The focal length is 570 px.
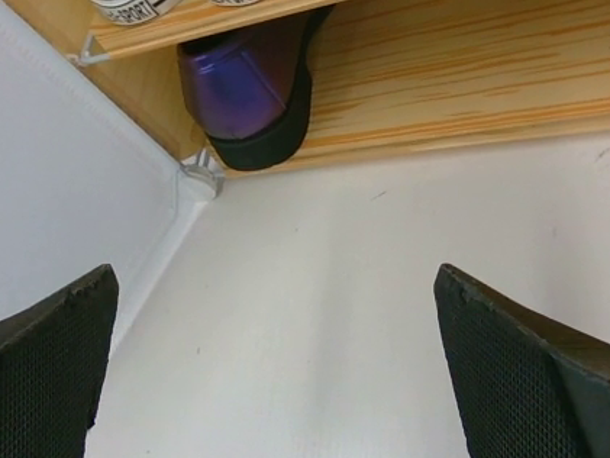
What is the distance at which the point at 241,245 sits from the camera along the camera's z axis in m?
0.414

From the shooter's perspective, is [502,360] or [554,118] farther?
[554,118]

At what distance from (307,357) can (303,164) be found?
136mm

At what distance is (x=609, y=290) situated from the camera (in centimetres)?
30.5

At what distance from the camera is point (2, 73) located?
29.1 cm

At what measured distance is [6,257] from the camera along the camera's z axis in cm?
32.5

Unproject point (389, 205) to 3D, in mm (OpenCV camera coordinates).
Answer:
(56, -16, 380)

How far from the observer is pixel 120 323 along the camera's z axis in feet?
1.390

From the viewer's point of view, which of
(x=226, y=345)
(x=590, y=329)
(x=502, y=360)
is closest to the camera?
(x=502, y=360)

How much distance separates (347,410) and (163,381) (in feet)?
0.442

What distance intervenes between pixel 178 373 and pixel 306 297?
10.3 cm

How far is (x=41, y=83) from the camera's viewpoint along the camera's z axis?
0.310m

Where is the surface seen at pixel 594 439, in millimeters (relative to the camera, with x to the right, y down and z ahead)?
(38, 28, 77)

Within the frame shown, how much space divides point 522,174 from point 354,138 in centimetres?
11.2

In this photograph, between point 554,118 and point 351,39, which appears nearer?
point 554,118

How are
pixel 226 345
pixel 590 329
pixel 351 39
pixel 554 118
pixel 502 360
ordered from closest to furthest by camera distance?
pixel 502 360
pixel 590 329
pixel 554 118
pixel 226 345
pixel 351 39

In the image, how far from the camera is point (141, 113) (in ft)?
1.252

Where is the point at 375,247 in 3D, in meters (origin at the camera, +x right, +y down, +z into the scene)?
(0.046, 0.011, 0.371)

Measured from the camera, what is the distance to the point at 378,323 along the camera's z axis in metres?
0.349

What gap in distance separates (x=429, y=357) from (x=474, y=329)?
8.49 inches

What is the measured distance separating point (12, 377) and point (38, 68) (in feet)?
0.866

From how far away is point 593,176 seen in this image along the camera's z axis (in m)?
0.334
